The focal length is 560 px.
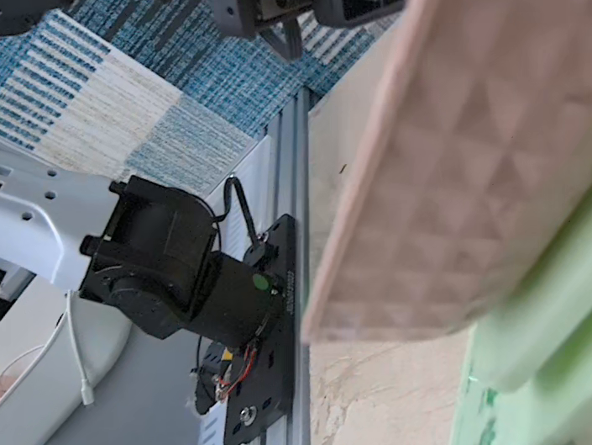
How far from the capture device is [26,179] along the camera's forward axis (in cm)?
45.3

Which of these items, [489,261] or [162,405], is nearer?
[489,261]

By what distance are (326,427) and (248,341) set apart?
134mm

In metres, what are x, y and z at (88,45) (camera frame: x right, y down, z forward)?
(-0.221, -0.193, 0.744)

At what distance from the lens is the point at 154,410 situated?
649 mm

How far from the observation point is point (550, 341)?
0.095 meters

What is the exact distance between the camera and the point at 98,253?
449 mm

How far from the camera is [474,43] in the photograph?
0.057 m

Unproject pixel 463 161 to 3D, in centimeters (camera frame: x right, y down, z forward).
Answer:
(2.1, -0.7, 7.0)

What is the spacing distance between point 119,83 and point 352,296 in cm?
73.1

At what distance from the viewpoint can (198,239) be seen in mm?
488

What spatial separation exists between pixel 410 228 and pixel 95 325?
0.747 meters

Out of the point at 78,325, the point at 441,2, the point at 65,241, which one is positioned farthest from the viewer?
the point at 78,325

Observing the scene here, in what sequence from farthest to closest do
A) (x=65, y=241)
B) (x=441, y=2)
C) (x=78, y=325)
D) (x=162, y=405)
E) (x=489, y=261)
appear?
(x=78, y=325), (x=162, y=405), (x=65, y=241), (x=489, y=261), (x=441, y=2)

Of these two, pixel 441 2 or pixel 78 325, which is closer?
pixel 441 2

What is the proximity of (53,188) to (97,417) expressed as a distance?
0.383m

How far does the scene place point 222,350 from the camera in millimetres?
574

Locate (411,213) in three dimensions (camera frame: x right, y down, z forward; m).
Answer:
(0.016, -0.001, 0.077)

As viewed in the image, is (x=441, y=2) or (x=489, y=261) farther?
(x=489, y=261)

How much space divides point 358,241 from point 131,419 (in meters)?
0.646

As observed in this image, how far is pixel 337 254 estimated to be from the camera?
0.279 ft

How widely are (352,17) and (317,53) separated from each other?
0.539 meters

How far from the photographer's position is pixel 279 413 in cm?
45.8
